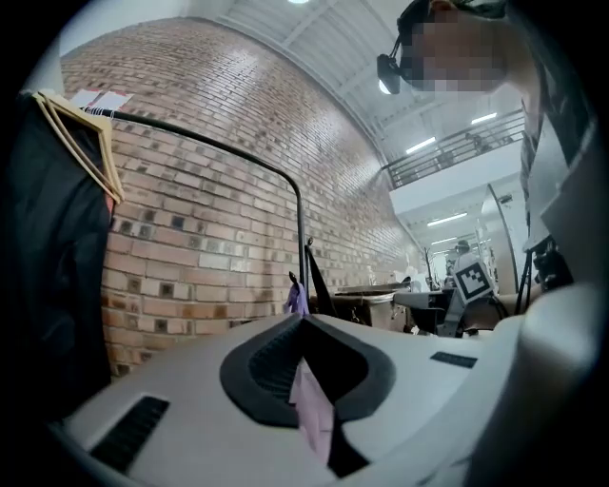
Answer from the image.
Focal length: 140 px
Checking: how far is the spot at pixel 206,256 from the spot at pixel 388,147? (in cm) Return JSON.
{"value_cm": 572.0}
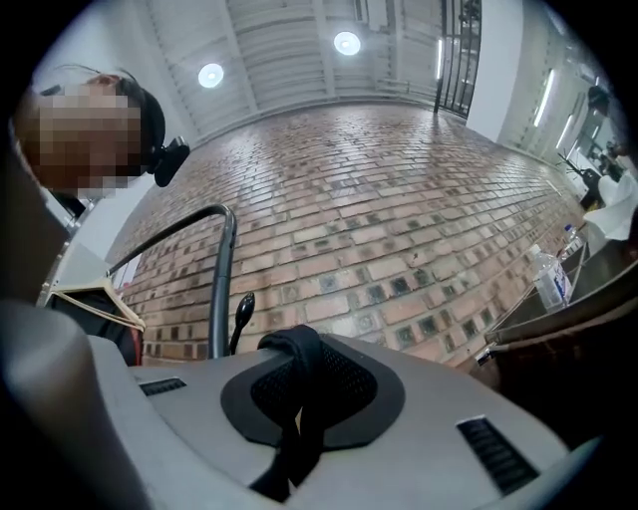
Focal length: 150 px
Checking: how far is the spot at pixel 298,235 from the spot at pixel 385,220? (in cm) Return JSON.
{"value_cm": 31.4}
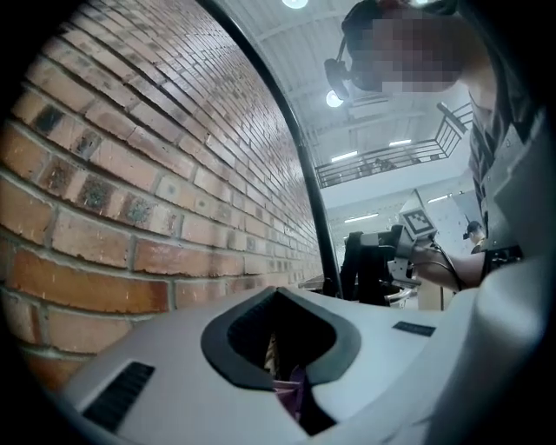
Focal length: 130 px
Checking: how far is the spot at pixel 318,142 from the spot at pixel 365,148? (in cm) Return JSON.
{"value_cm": 186.0}
